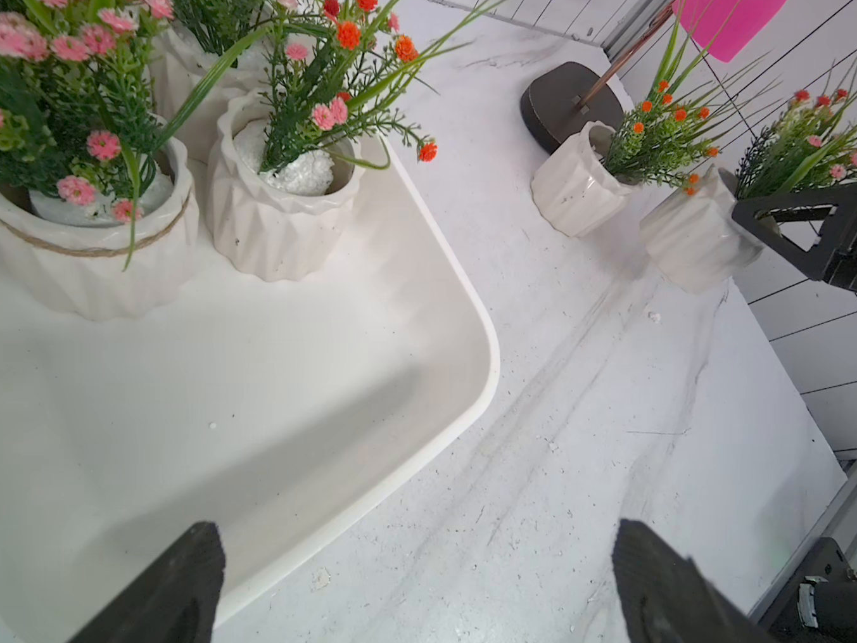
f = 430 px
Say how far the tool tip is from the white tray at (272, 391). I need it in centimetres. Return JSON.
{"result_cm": 19.3}
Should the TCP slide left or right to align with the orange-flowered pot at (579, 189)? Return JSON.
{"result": "right"}
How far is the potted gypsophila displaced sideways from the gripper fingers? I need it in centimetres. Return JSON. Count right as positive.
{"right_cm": 25.8}
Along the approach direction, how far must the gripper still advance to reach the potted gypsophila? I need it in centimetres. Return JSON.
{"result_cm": 30.4}
